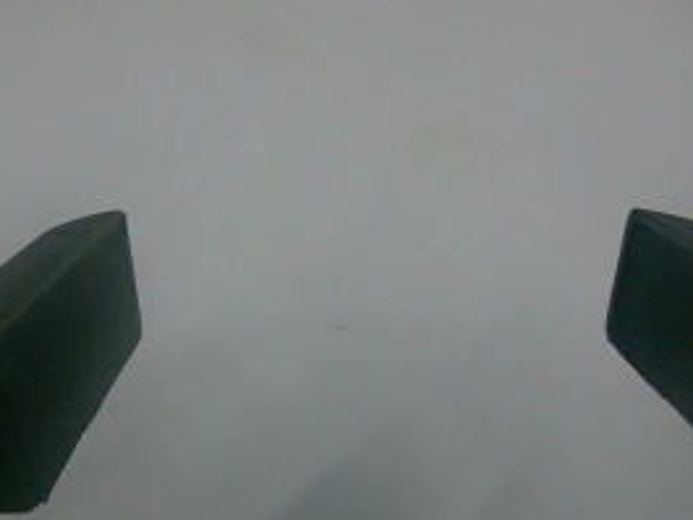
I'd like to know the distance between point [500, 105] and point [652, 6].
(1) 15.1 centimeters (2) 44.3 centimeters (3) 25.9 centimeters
1
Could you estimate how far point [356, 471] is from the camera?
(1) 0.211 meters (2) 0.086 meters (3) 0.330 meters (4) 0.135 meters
4
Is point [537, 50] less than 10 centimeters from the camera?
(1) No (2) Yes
1
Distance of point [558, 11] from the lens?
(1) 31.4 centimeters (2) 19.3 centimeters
1
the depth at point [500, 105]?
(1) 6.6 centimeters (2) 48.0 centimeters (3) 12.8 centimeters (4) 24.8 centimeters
4
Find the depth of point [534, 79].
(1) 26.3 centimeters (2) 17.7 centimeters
1
